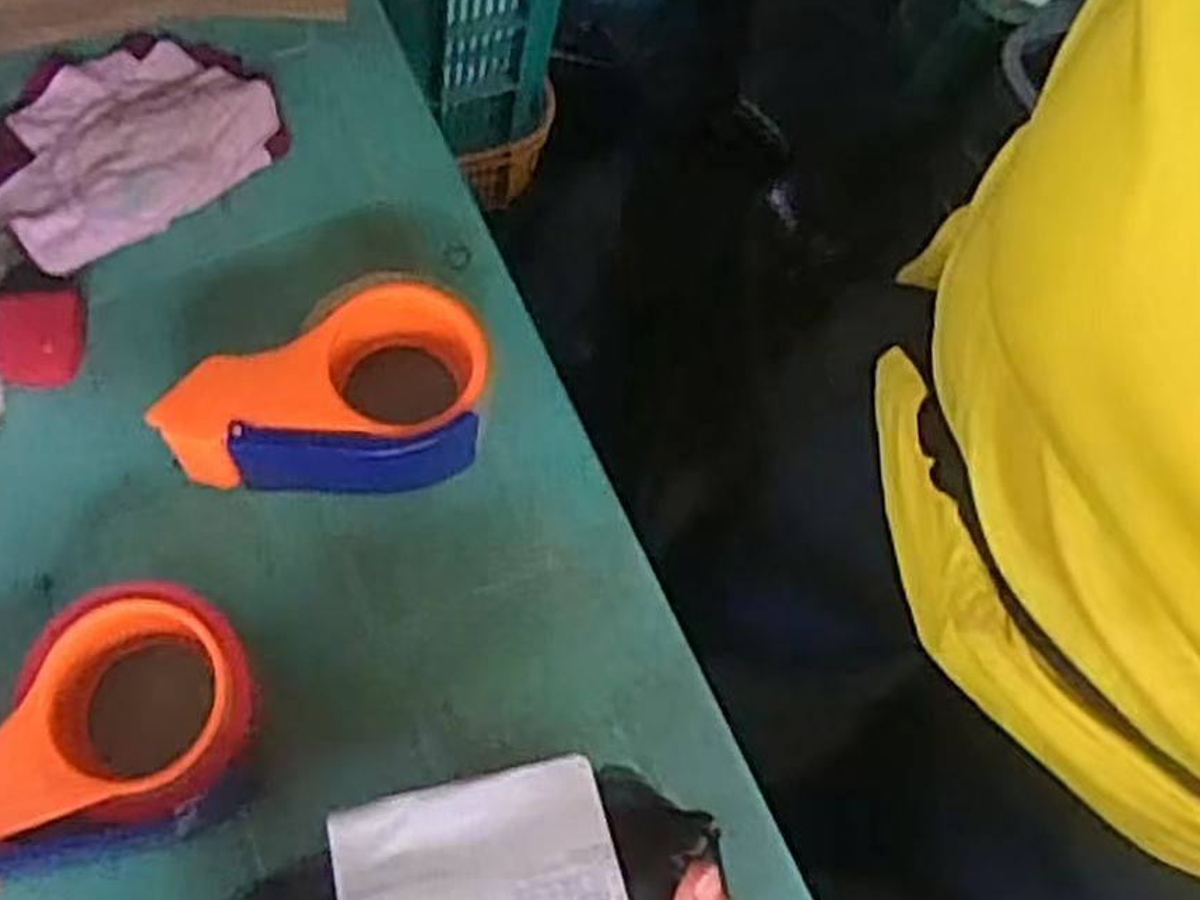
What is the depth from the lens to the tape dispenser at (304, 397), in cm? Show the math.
Edge pixels: (189, 483), (487, 338)
Physical size parallel to the image plane ≈ 15.8 cm
Size in the image = √((487 − 189)² + (483 − 338)²) = 331 px
Focal length ≈ 1100 px
Distance from the camera = focal length × physical size / size in the image = 1100 × 15.8 / 331 = 52.5 cm
